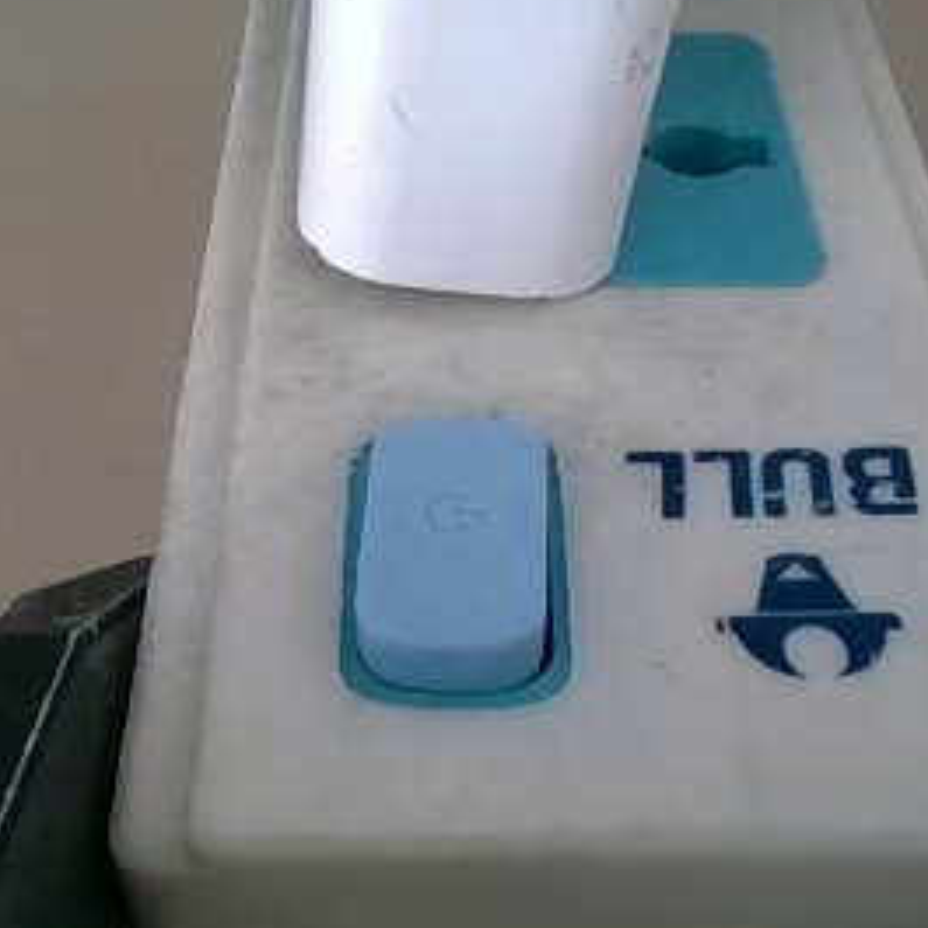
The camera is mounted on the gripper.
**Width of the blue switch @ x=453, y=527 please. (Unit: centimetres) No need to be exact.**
1 cm or so.

